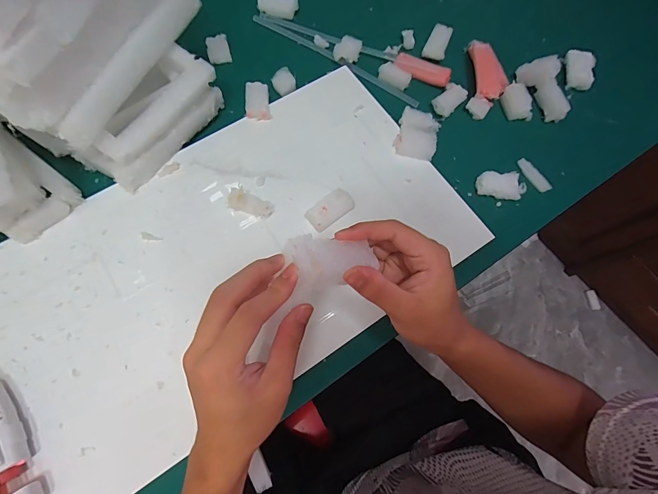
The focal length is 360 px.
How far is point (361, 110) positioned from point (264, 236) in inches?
8.13

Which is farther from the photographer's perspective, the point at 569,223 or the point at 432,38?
the point at 569,223

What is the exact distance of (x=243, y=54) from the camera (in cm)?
48.7

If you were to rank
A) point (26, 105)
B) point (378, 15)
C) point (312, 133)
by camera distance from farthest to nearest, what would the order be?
point (378, 15), point (312, 133), point (26, 105)

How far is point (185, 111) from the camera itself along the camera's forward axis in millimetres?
409

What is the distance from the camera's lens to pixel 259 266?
0.241 meters

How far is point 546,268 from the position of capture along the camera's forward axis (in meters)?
1.156

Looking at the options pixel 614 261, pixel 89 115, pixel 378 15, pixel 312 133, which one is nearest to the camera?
pixel 89 115

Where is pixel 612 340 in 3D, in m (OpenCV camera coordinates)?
(0.860, 0.282, 1.078)

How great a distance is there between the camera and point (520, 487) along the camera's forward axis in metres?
0.371

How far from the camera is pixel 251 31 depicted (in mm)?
495

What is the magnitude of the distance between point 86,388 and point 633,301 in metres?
1.289

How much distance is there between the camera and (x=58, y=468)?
321 mm

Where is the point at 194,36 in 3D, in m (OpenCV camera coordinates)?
(-0.183, -0.286, 0.483)

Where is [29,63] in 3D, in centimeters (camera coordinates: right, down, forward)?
(-23.6, -14.4, 27.9)

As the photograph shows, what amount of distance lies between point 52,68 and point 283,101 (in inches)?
9.36

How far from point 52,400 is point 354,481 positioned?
13.49 inches

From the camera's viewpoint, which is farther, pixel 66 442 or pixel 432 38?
pixel 432 38

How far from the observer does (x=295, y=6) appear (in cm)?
50.3

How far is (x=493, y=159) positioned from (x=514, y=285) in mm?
833

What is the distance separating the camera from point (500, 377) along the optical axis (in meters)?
0.314

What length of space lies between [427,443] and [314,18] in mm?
599

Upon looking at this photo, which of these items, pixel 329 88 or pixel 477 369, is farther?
pixel 329 88
